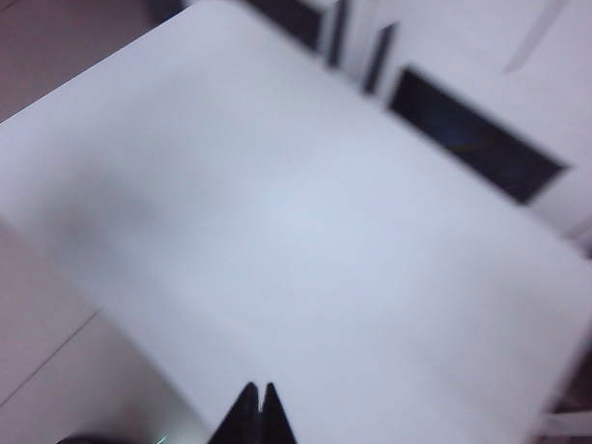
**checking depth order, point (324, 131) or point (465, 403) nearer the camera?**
point (465, 403)

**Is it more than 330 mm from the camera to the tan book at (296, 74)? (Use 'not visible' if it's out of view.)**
not visible

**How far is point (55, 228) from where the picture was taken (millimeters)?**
about 526 mm

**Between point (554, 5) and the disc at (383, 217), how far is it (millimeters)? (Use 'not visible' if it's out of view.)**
not visible

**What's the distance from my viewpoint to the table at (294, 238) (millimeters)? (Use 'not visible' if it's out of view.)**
about 541 mm

